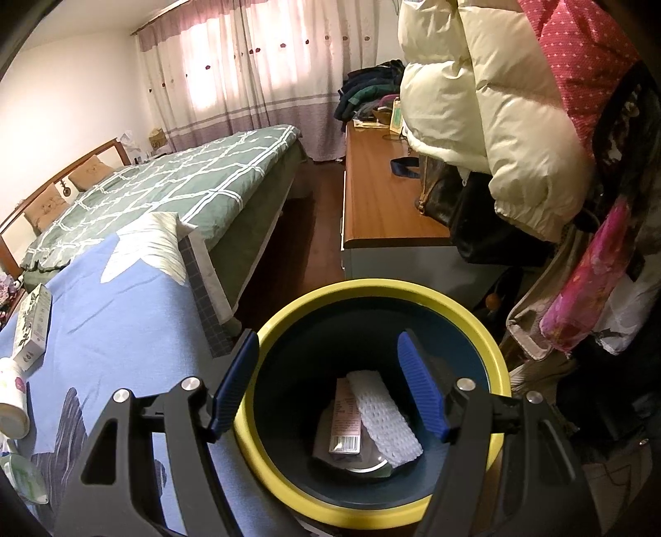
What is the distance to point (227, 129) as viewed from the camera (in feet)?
8.224

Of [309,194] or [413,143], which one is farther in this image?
[309,194]

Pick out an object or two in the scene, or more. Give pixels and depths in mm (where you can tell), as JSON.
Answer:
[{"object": "small carton", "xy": [345, 421], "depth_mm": 285}, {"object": "yellow-rimmed bin", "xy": [492, 351], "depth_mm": 183}, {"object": "white mesh sleeve", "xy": [386, 417]}]

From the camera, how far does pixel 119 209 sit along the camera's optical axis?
1.058m

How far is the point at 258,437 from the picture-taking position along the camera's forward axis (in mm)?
162

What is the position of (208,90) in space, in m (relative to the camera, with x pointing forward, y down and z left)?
(2.164, -2.114, 1.388)

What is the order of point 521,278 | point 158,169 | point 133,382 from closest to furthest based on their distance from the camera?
point 133,382, point 521,278, point 158,169

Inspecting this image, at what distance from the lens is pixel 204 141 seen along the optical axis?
257.6 centimetres

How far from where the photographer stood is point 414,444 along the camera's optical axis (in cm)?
25.1

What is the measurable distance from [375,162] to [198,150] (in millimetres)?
1556

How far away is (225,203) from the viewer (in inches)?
32.07

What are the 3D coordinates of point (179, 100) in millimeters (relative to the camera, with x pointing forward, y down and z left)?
(2194, -2101, 1811)

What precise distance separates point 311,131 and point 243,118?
0.824 metres

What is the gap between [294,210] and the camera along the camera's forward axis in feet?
6.890

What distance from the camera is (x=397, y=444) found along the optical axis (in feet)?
0.829

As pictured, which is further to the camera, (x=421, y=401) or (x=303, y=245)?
(x=303, y=245)

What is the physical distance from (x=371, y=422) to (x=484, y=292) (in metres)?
0.513

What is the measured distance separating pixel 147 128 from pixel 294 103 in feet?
6.740
